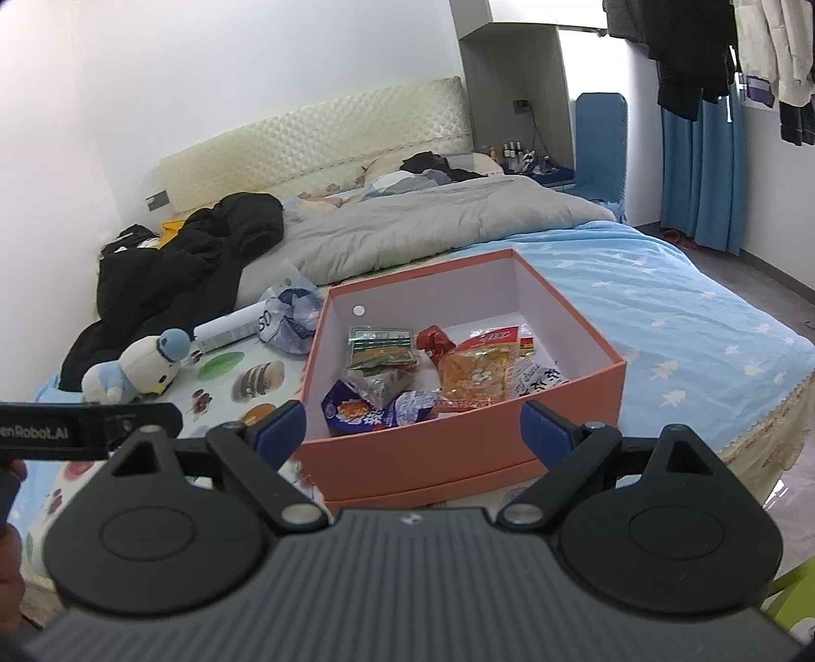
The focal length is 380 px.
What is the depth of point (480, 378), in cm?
40.5
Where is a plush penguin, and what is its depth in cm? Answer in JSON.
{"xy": [135, 369], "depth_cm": 55.0}
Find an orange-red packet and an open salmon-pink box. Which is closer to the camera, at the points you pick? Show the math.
Orange-red packet: pixel (479, 375), depth ≈ 41.0 cm
Open salmon-pink box: pixel (459, 453), depth ≈ 30.3 cm
Comparison: 30.3 < 41.0
Closer: open salmon-pink box
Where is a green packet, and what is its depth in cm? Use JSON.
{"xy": [380, 347], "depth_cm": 54.2}
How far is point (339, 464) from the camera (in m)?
0.30
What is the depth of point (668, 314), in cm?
52.0
